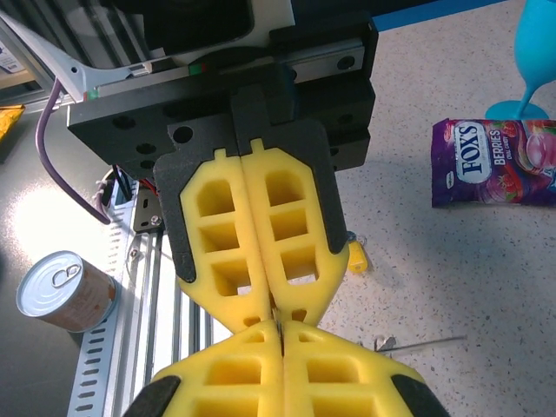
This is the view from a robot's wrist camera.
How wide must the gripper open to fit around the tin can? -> Approximately 97 millimetres
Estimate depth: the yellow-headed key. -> Approximately 369 millimetres
